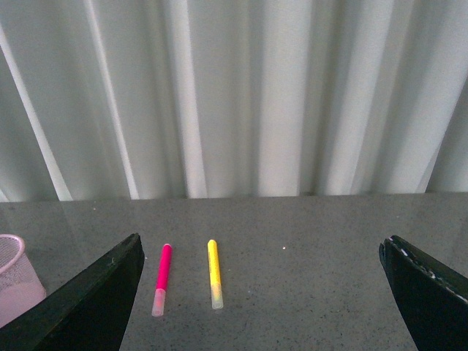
The pink pen at column 166, row 254 doesn't move. Which way, right or left, does the pink cup at column 22, row 289 need to travel in the image to reach it?
Answer:
right
Is the pink cup at column 22, row 289 found to the left or right of the yellow marker at column 215, row 276 in this wrist-cam image?
Answer:
left
Picture the gripper moving 550 mm forward the way it points: would its fingertips end up past the yellow marker at column 215, row 276? Write 1 for yes and 0 for no.
Answer:
1
